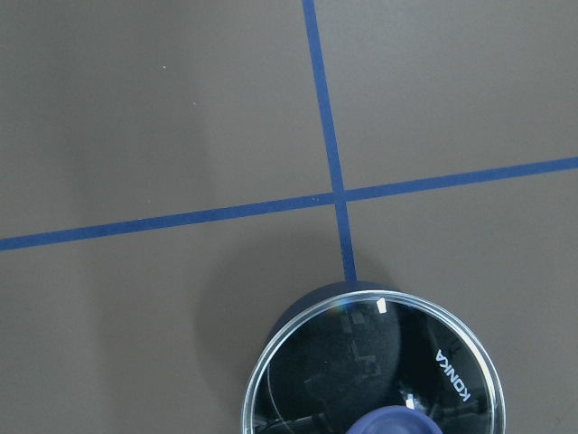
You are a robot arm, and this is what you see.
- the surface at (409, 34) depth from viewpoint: 36.5 cm
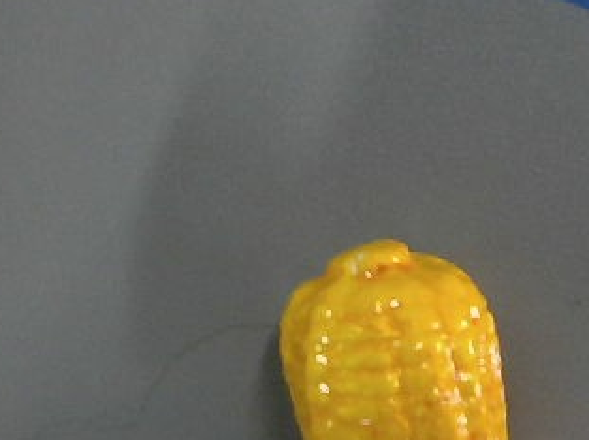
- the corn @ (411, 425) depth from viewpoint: 15.5 cm
